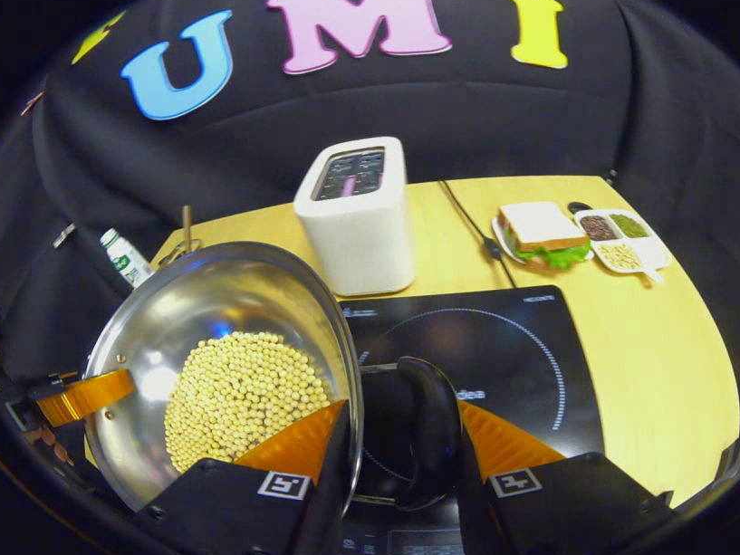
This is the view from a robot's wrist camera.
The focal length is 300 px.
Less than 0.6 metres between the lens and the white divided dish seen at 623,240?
Yes

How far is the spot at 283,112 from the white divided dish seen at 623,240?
approx 0.750 metres

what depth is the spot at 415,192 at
Estimated at 0.581 metres.

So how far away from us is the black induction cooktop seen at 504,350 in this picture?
Close to 0.259 metres.

